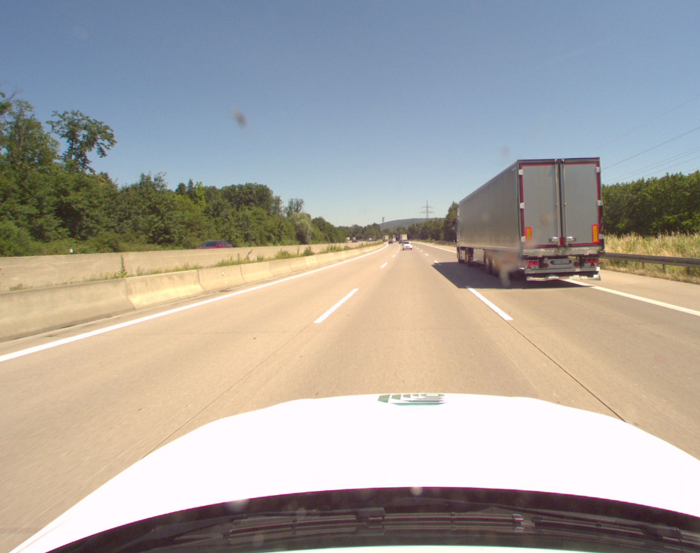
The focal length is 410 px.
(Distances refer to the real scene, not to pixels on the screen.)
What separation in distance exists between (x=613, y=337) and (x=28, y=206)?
48.5 metres

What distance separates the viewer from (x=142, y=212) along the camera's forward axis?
55595mm

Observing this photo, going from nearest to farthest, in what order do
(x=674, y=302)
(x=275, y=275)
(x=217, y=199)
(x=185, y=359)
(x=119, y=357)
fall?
(x=185, y=359) → (x=119, y=357) → (x=674, y=302) → (x=275, y=275) → (x=217, y=199)

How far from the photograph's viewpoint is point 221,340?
22.9 feet

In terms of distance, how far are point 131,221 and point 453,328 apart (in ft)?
178

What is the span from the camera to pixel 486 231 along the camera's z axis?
1705cm

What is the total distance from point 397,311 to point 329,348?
299cm

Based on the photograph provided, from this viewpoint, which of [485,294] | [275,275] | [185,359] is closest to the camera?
[185,359]

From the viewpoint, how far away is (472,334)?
6.39 metres

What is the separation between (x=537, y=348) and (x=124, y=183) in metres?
59.7

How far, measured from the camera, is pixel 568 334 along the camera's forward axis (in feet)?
19.7

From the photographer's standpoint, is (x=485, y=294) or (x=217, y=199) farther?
(x=217, y=199)

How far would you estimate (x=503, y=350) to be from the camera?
5.39m

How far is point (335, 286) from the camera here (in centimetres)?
1465

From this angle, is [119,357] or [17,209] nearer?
[119,357]

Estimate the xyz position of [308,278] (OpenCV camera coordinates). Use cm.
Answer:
(-171, 4, 1896)

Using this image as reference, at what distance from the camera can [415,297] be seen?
10.8m

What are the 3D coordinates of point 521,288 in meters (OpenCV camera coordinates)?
(5.05, 0.37, 11.46)

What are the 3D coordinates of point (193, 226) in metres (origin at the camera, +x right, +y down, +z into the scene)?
(-22.75, -7.68, 64.60)

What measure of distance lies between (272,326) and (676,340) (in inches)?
258

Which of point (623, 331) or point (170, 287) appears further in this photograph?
point (170, 287)

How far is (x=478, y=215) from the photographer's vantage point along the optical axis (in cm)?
1863

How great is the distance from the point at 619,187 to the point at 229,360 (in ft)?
35.7
